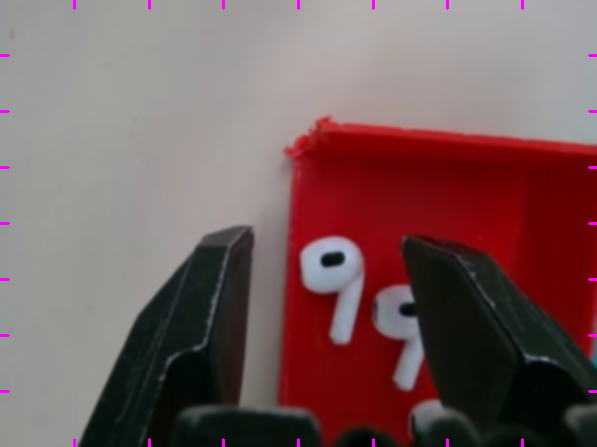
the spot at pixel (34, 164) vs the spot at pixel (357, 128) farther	The spot at pixel (34, 164).
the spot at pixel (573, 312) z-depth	105 mm.
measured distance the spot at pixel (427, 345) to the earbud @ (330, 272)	29 mm.
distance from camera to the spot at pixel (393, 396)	121 mm.
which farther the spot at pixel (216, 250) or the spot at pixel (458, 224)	The spot at pixel (458, 224).
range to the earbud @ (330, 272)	109 mm.
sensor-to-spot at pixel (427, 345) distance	94 mm.
